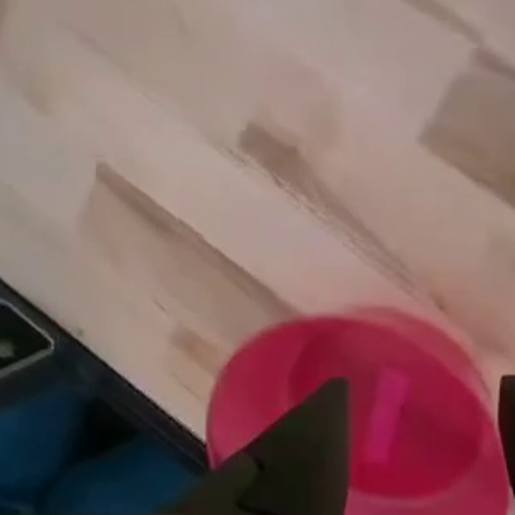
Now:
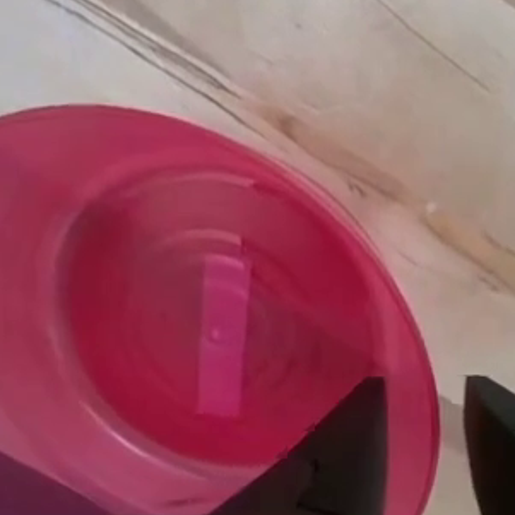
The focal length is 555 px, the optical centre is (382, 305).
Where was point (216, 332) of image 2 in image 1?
[384, 423]
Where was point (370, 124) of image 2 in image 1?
[495, 312]
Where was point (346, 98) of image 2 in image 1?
[482, 296]
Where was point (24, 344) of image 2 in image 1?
[276, 418]
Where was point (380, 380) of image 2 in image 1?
on the gripper
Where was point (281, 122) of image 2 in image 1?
[441, 304]
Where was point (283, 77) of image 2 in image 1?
[445, 281]
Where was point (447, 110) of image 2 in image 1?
out of view
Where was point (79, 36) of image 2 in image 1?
[329, 244]
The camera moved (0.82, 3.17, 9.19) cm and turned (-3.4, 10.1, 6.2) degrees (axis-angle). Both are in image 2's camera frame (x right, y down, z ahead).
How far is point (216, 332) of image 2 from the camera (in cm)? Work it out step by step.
Same point in image 1: (384, 423)
Lens distortion: small
Without the rotation = (384, 423) rotated by (3.4, -10.1, -6.2) degrees = (297, 395)
Disparity in x = 297 - 216 = 81 px
Pixels from centre = 297 - 382 = -85 px
Depth = (focal length · move right - pixels from centre · move ahead) / disparity = (555 · 0.82 - (-85) · 9.19) / 81 = (455.1 - (-781.15)) / 81 = 1236.25 / 81 = 15.3 cm
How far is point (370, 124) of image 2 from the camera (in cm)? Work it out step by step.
Same point in image 1: (495, 312)
Lens distortion: small
Without the rotation = (495, 312) rotated by (3.4, -10.1, -6.2) degrees = (394, 272)
Disparity in y = 272 - 124 = 148 px
Pixels from centre = 272 - 305 = -33 px
Depth = (focal length · move down - pixels from centre · move ahead) / disparity = (555 · 3.17 - (-33) · 9.19) / 148 = (1759.35 - (-303.27)) / 148 = 2062.62 / 148 = 13.9 cm
